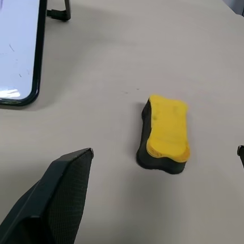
Operator: Does the eraser near (165, 134) measure less than 16 mm from side to side?
Robot: no
Operator: distance from camera to the eraser near (165, 134)?
Robot: 146 mm
